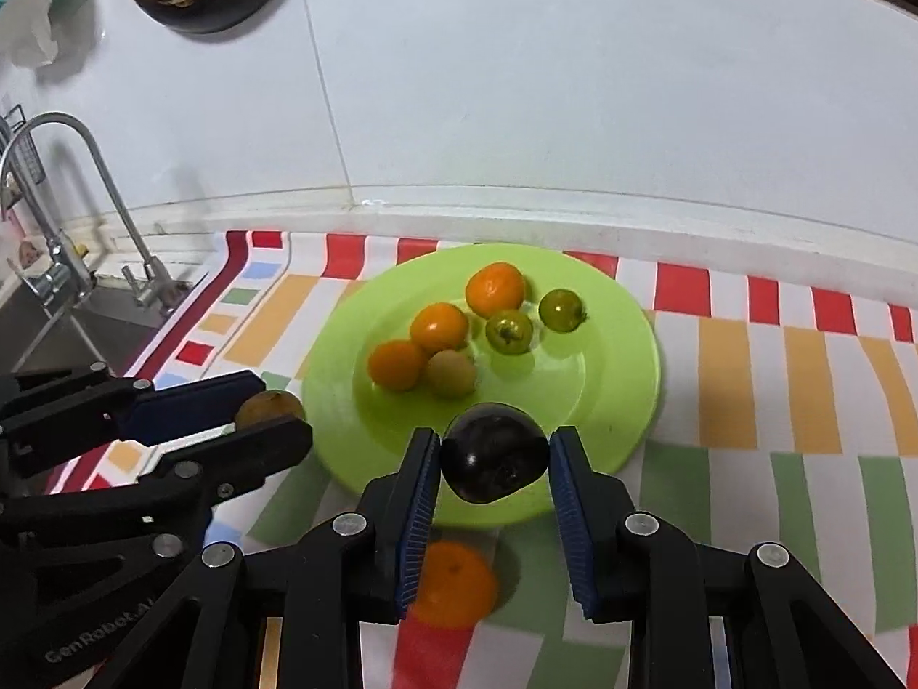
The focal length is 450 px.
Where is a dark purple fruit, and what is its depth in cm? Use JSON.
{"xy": [494, 464], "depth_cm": 11.0}
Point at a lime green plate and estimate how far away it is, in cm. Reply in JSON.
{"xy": [597, 358], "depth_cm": 27.0}
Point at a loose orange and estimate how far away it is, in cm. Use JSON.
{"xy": [453, 583], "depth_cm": 16.1}
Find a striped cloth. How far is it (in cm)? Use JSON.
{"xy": [815, 474], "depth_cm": 20.0}
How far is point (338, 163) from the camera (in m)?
0.349
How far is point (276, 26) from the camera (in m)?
0.264
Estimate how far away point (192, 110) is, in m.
0.330
